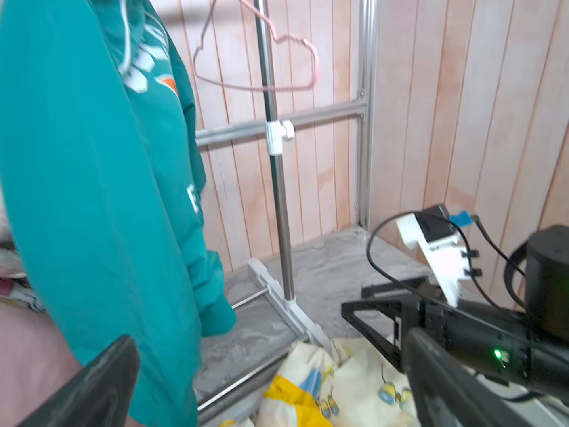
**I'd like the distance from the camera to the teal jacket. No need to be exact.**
Close to 16 centimetres.

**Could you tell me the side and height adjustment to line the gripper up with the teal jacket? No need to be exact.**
Adjust 11 centimetres left and 7 centimetres up.

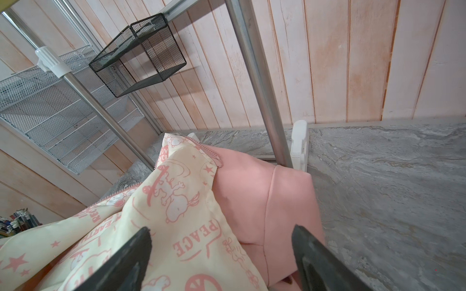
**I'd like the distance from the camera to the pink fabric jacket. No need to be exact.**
Close to 19 centimetres.

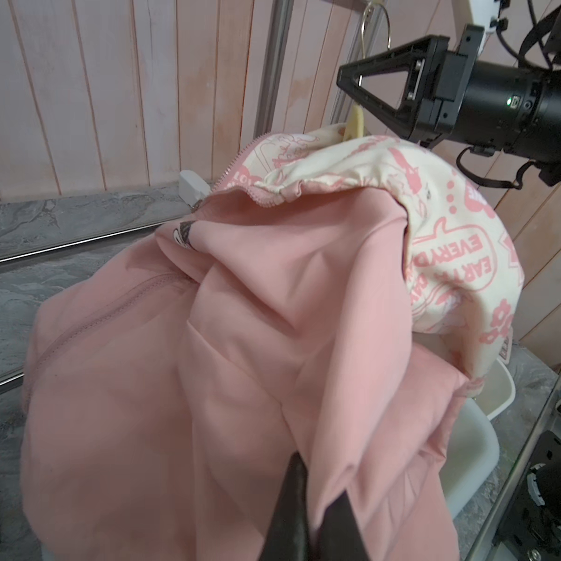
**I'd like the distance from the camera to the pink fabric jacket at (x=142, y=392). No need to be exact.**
Close to 20 centimetres.

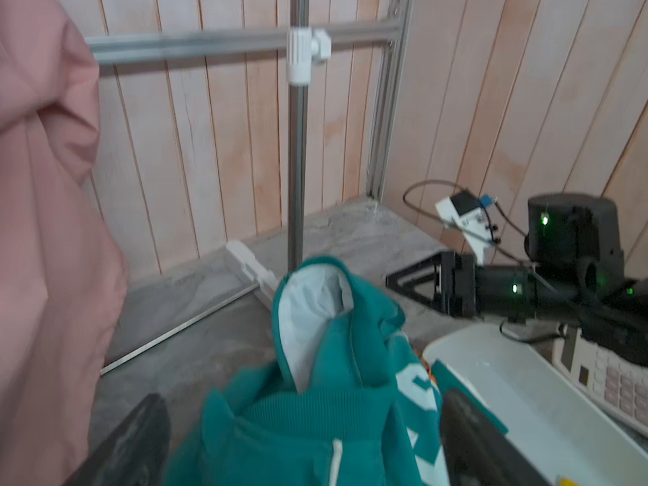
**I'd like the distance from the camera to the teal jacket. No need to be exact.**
Close to 22 centimetres.

